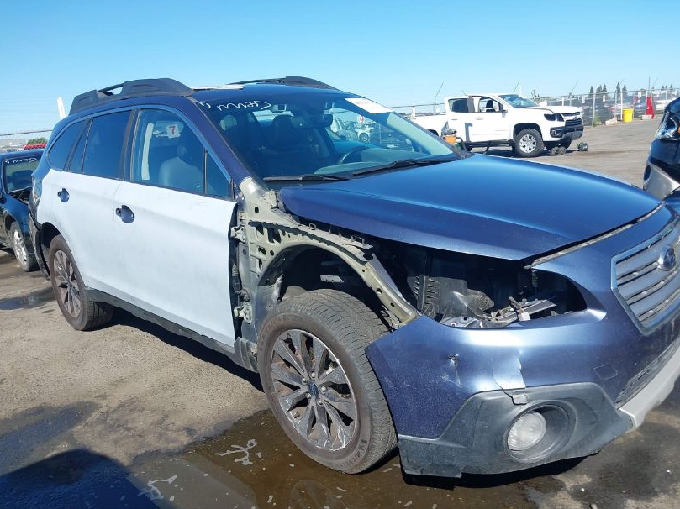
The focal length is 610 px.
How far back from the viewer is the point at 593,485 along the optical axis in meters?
2.73

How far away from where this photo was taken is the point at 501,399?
2.21 m

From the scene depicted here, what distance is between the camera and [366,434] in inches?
104

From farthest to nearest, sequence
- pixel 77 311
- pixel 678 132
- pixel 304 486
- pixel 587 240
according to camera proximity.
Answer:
pixel 678 132 → pixel 77 311 → pixel 304 486 → pixel 587 240

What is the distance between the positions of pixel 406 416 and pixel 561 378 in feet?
2.03

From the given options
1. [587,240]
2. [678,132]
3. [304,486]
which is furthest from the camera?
[678,132]

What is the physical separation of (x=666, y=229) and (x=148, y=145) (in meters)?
3.03

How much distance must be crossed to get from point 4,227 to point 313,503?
7171 mm

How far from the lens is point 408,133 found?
4.16m

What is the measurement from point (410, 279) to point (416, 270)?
0.17 ft

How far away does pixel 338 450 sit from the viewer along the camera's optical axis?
283 centimetres

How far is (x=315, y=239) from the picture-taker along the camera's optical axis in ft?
9.06

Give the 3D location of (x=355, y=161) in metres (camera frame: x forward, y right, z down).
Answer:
(3.57, 0.09, -0.54)

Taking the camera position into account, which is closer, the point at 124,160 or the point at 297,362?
the point at 297,362

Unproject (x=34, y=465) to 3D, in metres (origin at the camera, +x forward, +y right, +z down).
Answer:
(3.29, -1.64, 1.14)

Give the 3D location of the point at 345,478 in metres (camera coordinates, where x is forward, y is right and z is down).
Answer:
(2.92, 0.03, 1.07)

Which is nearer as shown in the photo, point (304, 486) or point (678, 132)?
point (304, 486)

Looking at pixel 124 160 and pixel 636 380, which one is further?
pixel 124 160

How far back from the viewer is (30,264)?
26.0 feet

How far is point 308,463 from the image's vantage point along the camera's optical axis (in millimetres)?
3083

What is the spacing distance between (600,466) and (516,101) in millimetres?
17047

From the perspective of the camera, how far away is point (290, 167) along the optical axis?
338 centimetres

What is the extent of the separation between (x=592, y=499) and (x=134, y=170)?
128 inches
